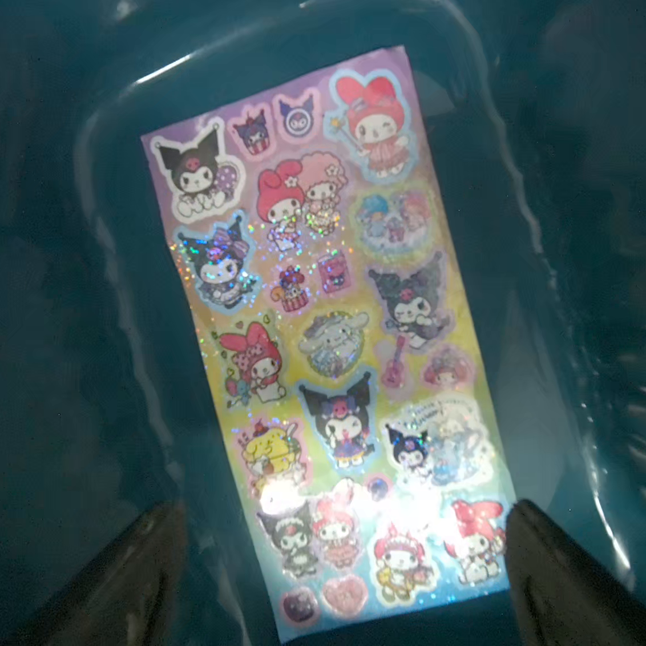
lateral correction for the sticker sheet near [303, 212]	left
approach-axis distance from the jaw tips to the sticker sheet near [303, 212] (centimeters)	5.7
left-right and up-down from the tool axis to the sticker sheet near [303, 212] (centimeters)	1.4 left, 5.8 up
